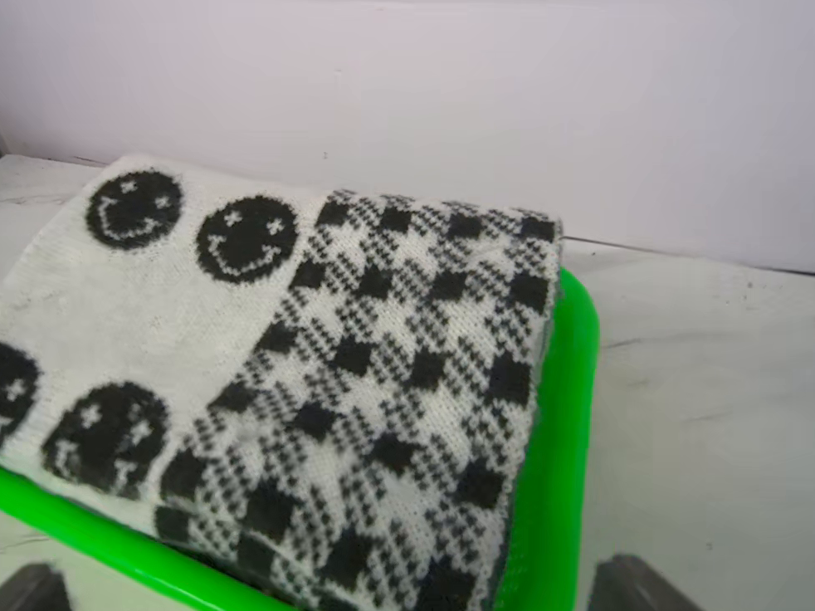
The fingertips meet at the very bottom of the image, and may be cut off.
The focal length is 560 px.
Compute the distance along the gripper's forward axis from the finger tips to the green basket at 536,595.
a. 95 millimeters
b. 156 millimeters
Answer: a. 95 millimeters
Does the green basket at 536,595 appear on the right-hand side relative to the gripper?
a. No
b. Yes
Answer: b. Yes
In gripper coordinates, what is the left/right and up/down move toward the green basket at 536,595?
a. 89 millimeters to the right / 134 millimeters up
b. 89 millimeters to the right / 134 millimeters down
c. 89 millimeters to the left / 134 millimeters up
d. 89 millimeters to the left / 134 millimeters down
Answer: b. 89 millimeters to the right / 134 millimeters down
